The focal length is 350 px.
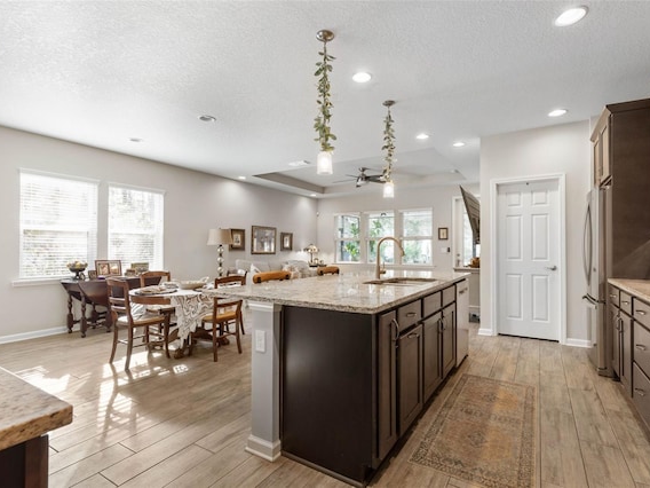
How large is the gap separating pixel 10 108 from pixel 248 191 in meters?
4.50

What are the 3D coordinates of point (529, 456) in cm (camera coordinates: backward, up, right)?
(-195, -121, 116)

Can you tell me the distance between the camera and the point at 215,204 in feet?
23.5

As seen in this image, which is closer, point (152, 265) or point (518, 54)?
point (518, 54)

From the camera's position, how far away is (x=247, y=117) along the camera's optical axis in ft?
13.3

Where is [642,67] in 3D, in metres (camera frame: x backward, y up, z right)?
(-2.81, 1.46, 2.63)

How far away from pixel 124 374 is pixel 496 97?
4483 mm

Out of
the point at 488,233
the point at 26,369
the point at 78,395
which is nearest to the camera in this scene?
the point at 78,395

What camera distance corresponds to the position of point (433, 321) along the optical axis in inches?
99.0

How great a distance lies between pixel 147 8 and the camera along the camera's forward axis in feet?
7.32

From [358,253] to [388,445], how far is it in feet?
26.2

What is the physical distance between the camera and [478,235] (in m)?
5.38

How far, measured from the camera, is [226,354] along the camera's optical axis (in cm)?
388

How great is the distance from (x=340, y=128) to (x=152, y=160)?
351 centimetres

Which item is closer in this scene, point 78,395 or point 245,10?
point 245,10

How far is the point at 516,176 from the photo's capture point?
14.4 feet

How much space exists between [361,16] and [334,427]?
2.49 metres

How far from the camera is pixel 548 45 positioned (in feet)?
8.29

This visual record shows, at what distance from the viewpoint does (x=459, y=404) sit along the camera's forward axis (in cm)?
257

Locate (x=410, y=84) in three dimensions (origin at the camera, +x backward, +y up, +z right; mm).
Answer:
(-3167, 1462, 783)

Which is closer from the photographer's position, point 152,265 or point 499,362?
point 499,362

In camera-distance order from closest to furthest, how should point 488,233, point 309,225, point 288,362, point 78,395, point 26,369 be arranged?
1. point 288,362
2. point 78,395
3. point 26,369
4. point 488,233
5. point 309,225

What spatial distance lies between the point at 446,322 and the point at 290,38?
2.50 m
